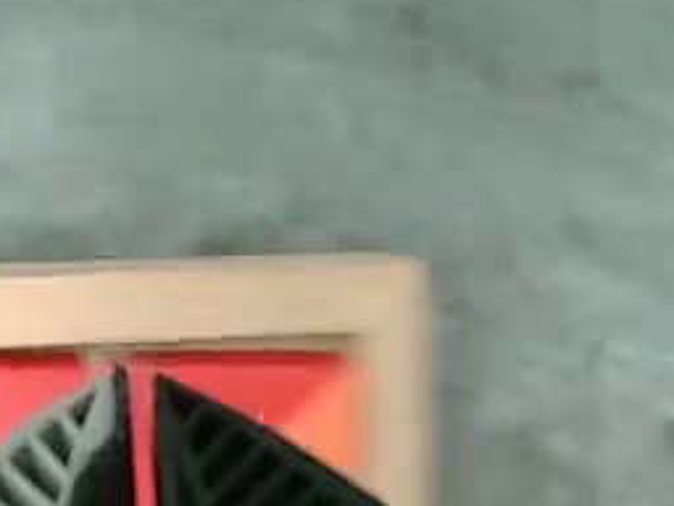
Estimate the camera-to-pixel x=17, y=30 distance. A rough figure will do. 6 inches.
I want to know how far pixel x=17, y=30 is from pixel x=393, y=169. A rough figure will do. 2 inches.
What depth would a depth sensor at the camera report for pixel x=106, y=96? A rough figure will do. 6 inches.
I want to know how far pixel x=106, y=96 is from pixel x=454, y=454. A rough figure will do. 3 inches.
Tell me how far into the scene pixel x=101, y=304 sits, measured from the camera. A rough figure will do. 6 inches.
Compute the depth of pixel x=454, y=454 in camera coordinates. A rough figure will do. 7 inches.
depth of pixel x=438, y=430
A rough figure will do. 7 inches.
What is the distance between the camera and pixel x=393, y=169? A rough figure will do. 7 inches.
